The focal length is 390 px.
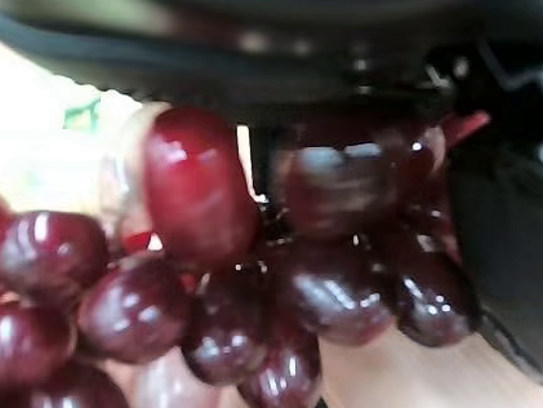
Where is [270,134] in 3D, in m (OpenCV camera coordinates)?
(0.000, -0.014, 0.082)

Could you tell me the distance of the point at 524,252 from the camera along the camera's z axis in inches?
2.32

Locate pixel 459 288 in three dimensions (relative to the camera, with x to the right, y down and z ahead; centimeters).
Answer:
(3.8, 1.7, 7.5)

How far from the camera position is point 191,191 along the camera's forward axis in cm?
7.3

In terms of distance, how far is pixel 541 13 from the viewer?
0.154 ft

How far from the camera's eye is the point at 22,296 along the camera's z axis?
82mm

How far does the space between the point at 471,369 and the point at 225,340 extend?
0.221ft

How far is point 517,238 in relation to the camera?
0.193 ft

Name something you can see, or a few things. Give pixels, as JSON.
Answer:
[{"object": "red grapes", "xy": [186, 298]}]

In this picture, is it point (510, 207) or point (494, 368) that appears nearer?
point (510, 207)

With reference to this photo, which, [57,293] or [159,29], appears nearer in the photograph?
[159,29]

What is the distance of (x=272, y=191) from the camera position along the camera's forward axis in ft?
0.29

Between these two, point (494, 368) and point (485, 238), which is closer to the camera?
point (485, 238)

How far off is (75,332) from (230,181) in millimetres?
46

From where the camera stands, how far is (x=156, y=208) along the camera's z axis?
0.07 meters

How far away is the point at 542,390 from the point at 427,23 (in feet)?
0.31

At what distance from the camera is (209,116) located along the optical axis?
73 millimetres
